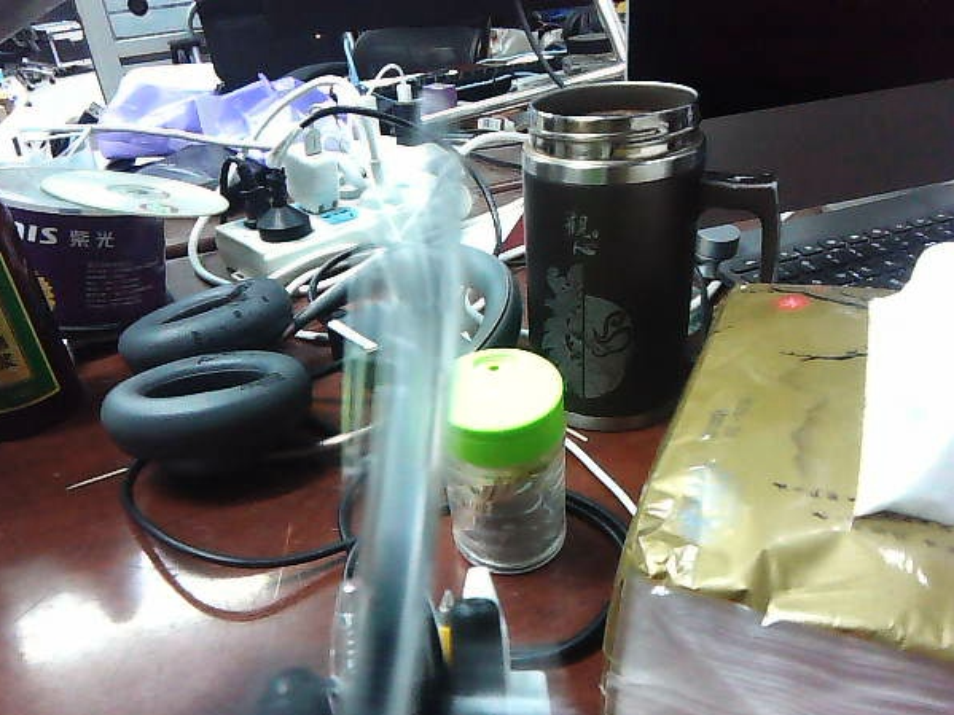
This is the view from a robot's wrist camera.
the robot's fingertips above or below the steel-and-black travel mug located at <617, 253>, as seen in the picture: below
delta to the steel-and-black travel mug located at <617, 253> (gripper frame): 7.4 cm to the right, 3.7 cm down and 23.8 cm forward
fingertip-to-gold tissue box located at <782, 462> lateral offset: 9.4 cm to the right
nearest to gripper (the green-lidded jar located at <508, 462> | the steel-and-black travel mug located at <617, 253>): the green-lidded jar
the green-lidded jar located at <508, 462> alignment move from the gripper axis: 2.4 cm to the right and 7.6 cm down
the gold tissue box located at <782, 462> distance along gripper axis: 9.4 cm
